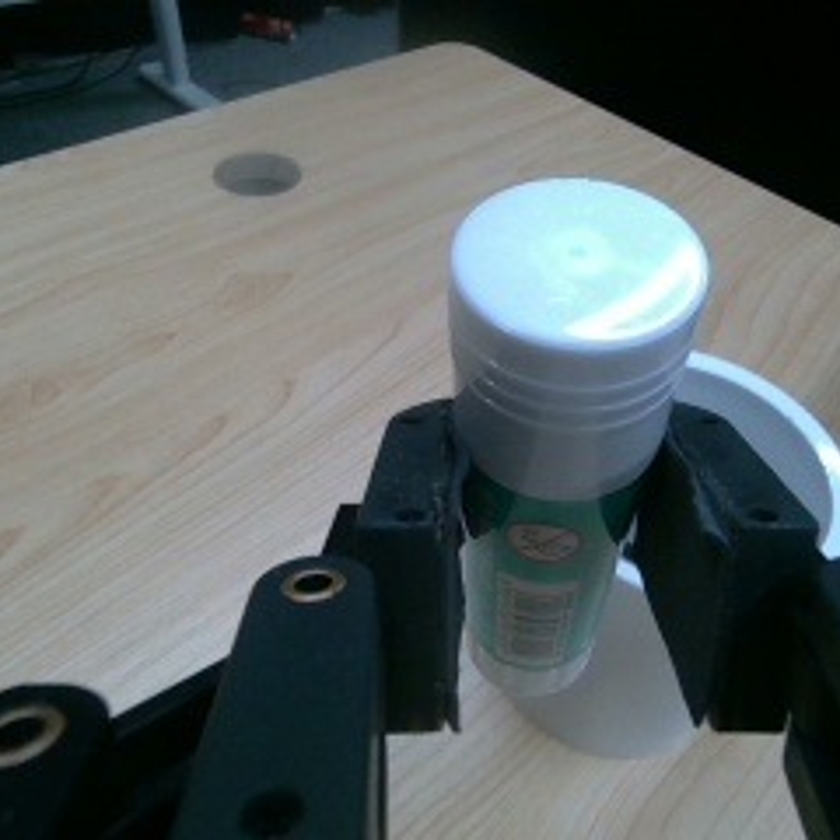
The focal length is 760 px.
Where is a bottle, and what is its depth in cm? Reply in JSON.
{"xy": [575, 253], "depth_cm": 7.7}
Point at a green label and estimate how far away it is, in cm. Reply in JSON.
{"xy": [544, 544], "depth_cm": 9.3}
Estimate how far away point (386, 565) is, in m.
0.075
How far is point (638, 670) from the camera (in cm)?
19.0
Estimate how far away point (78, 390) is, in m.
0.312
